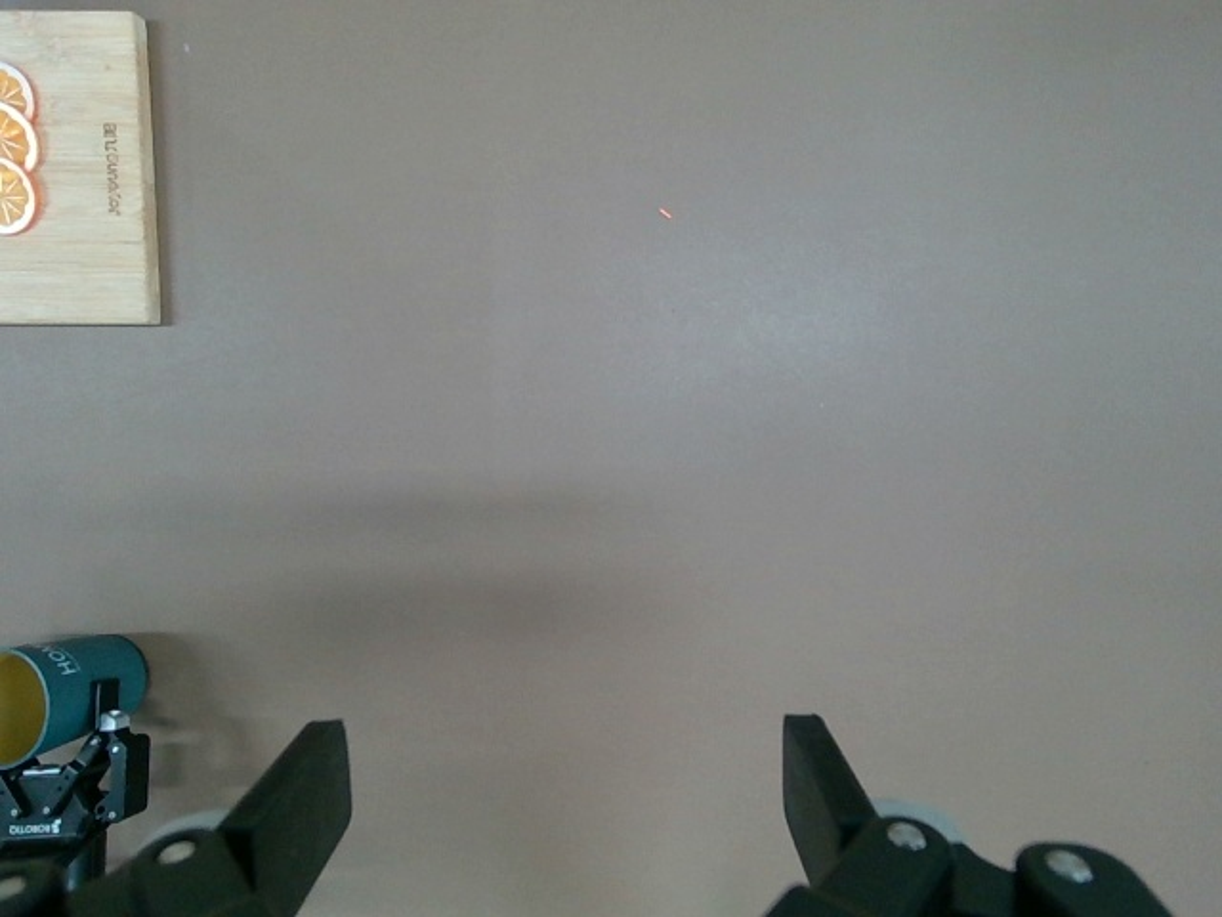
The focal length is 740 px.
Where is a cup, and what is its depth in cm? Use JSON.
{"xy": [67, 692], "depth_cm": 53.9}
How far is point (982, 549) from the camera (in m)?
0.593
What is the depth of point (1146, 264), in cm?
56.5
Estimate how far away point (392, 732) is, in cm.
63.2
